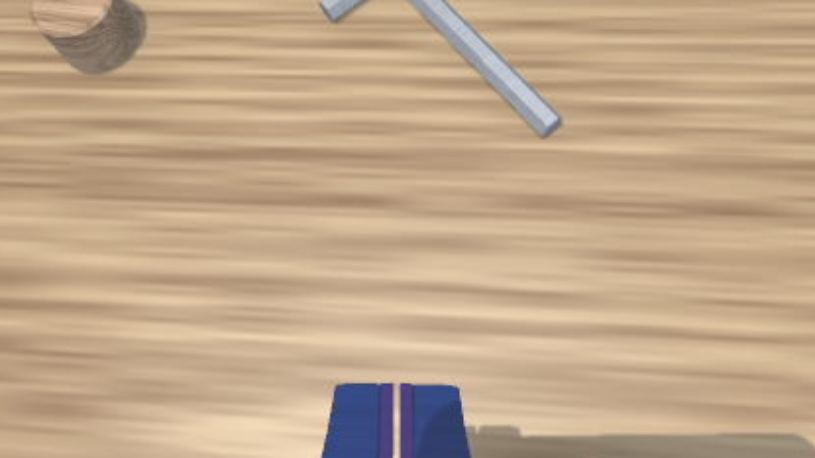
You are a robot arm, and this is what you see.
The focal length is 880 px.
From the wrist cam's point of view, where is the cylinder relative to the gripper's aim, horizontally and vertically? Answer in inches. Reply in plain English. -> That's 3.1 inches left and 0.2 inches up.
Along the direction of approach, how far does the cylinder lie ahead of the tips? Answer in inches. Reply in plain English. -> Around 4.4 inches forward.
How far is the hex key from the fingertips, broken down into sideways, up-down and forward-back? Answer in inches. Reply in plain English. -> 0.5 inches right, 0.1 inches up and 4.6 inches forward to reach the hex key.
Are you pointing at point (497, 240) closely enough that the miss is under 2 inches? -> yes
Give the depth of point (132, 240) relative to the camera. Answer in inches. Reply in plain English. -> Approximately 8.4 inches.
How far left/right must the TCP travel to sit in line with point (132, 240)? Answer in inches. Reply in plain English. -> Should be 2.5 inches left.
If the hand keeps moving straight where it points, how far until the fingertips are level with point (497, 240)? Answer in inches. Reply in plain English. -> I'd say 3.0 inches.
